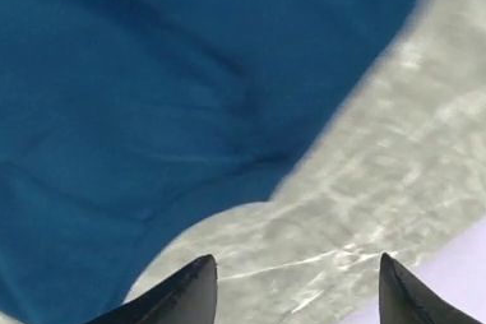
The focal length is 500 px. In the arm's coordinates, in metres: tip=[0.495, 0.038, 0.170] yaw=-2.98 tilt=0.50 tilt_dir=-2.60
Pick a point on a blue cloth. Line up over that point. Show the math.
Blue cloth: pixel (120, 68)
Going straight down, the gripper lands at: (173, 71)
Offset right in the picture ≈ -0.024 m
Offset up in the picture ≈ 0.007 m
Picture right, in the arm's axes = (cos(yaw), sin(yaw)) = (cos(-2.98), sin(-2.98)) = (-0.987, -0.161)
Picture up, in the arm's axes = (-sin(yaw), cos(yaw)) = (0.161, -0.987)
Move = offset right * picture right + offset up * picture up = -0.024 * (-0.987, -0.161) + 0.007 * (0.161, -0.987) = (0.025, -0.003) m
New position = tip + move = (0.495, 0.038) + (0.025, -0.003) = (0.520, 0.035) m
Length of the move = sqrt(0.025^2 + (-0.003)^2) = 0.025 m
Lined up before the move (within 0.02 m)? 0.025 >= 0.02, so no
